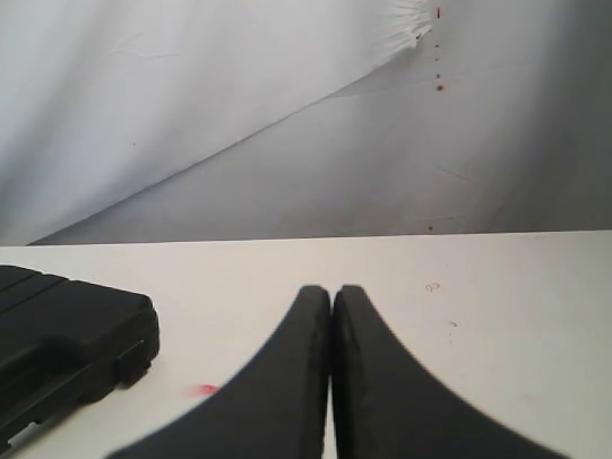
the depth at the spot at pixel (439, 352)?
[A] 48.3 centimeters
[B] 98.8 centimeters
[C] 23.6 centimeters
A
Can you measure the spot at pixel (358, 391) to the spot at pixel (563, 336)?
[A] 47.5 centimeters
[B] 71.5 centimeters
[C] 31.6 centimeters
A
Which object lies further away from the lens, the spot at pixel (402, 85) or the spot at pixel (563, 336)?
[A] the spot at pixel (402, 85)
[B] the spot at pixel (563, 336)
A
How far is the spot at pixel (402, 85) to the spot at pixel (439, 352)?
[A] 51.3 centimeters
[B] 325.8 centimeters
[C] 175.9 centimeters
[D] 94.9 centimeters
A
